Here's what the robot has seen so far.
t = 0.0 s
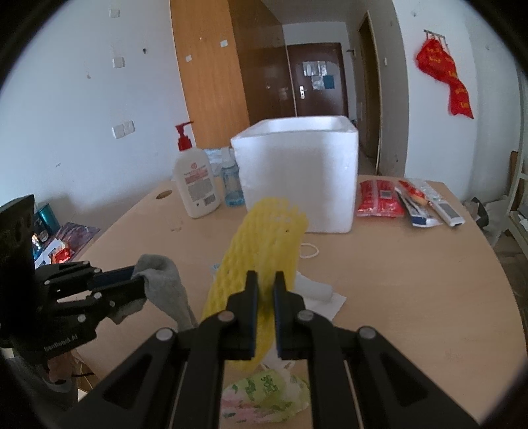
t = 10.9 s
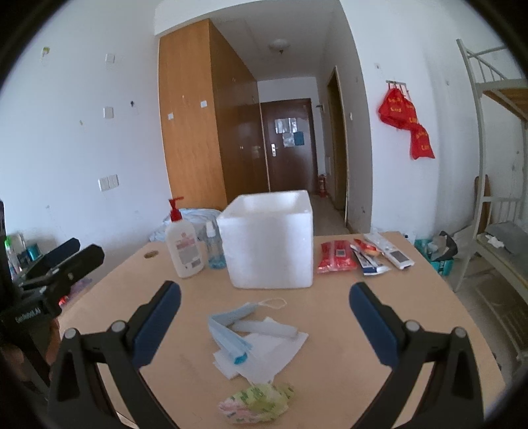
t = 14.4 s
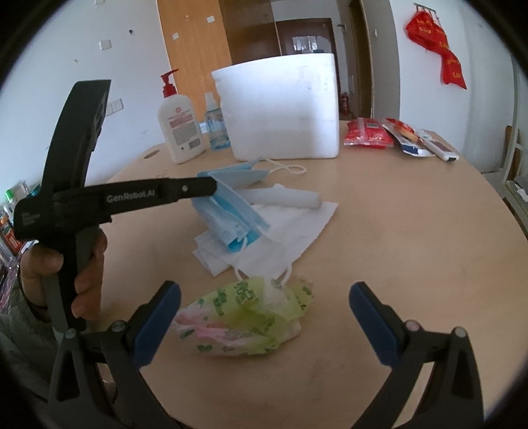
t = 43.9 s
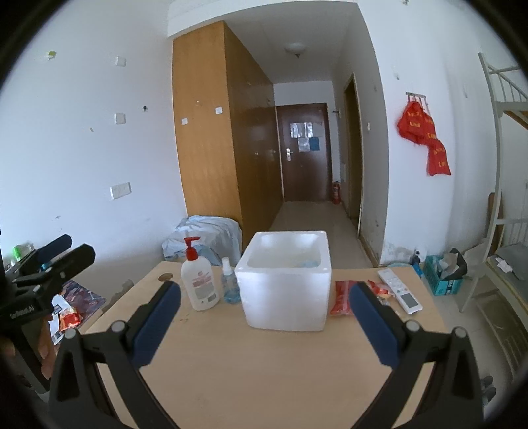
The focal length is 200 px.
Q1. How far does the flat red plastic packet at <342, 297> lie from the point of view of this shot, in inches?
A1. The flat red plastic packet at <342, 297> sits about 16.6 in away.

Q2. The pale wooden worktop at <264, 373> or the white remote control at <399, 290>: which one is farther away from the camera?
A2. The white remote control is the more distant one.

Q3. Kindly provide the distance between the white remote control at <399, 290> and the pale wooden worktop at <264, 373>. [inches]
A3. It comes to 14.9 in.

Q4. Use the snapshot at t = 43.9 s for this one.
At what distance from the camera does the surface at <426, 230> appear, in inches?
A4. It's roughly 53.5 in from the lens.

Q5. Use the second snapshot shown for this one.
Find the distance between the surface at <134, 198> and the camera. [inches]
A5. Estimated at 53.3 in.

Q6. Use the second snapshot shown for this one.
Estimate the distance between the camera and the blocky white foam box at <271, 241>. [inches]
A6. It's roughly 14.1 in from the lens.

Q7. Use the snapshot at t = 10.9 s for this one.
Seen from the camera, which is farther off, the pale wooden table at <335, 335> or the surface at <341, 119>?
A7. That would be the surface at <341, 119>.

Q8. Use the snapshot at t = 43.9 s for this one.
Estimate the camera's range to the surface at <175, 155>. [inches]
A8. Estimated at 67.2 in.

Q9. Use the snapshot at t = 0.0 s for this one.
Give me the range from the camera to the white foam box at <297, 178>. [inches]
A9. Depth: 10.6 in.

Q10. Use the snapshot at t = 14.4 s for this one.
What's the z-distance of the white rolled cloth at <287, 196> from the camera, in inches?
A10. I'd estimate 8.3 in.

